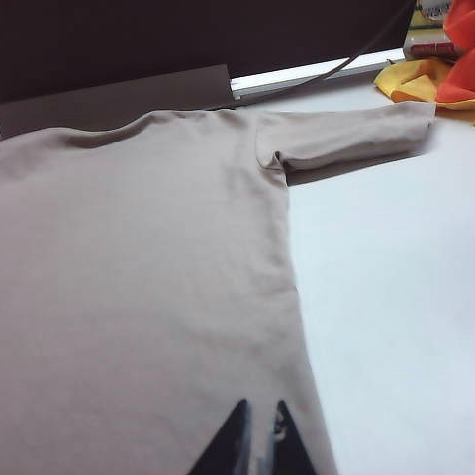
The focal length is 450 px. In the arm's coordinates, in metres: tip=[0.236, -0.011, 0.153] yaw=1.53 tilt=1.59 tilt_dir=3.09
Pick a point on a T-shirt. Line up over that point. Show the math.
T-shirt: at (141, 311)
Going straight down, the gripper lands: below the picture
Error right in the picture ≈ -0.145 m
Error up in the picture ≈ 0.207 m
Picture right, in the arm's axes = (cos(yaw), sin(yaw)) = (cos(1.53), sin(1.53)) = (0.041, 0.999)
Picture up, in the arm's axes = (-sin(yaw), cos(yaw)) = (-0.999, 0.041)
Move = error right × picture right + error up × picture up = -0.145 × (0.041, 0.999) + 0.207 × (-0.999, 0.041) = (-0.213, -0.136) m
Goal = tip + move = (0.236, -0.011) + (-0.213, -0.136) = (0.023, -0.147) m
Length of the move = √((-0.213)² + (-0.136)²) = 0.253 m
Lined up to begin with (within 0.02 m)? 0.253 ≥ 0.02, so no
